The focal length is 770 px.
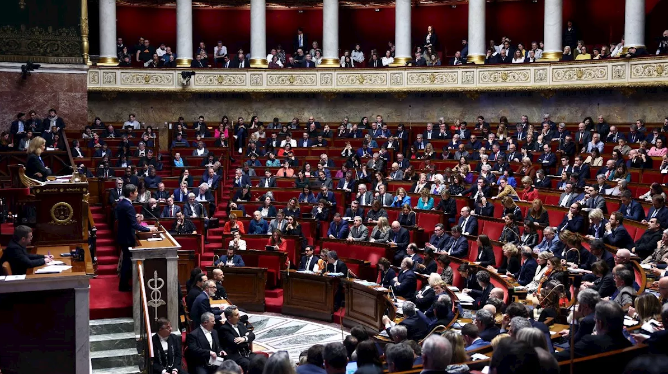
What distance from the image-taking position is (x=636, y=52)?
1764 centimetres

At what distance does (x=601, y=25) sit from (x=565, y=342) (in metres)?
17.1

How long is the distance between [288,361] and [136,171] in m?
12.8

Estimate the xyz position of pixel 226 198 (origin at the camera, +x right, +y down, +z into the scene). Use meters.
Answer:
(-2.33, 0.25, 16.77)

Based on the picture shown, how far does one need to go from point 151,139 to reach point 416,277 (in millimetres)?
9415

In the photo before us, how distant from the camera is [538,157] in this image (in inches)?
617

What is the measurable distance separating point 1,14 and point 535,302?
11.9 meters

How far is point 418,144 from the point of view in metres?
18.0

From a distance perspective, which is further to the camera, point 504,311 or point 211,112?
point 211,112

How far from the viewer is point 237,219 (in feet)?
46.7

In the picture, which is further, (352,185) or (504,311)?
(352,185)

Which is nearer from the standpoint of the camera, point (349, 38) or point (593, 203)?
point (593, 203)

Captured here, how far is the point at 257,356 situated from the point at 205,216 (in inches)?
341

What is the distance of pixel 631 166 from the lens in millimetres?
13723

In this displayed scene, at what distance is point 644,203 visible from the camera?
1166 centimetres

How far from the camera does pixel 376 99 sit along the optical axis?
21444 mm

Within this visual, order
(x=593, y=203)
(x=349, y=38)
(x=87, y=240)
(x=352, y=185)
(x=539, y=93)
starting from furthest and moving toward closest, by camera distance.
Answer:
(x=349, y=38) > (x=539, y=93) > (x=352, y=185) > (x=593, y=203) > (x=87, y=240)

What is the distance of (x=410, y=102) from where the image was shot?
21.2 metres

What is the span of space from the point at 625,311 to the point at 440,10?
17.9 metres

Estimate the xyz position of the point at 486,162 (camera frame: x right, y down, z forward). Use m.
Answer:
(3.05, -0.50, 15.46)

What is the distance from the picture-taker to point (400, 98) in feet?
69.3

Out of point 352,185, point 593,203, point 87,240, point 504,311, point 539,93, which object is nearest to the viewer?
point 504,311

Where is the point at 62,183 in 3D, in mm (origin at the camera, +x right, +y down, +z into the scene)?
(-3381, -38, 9671)
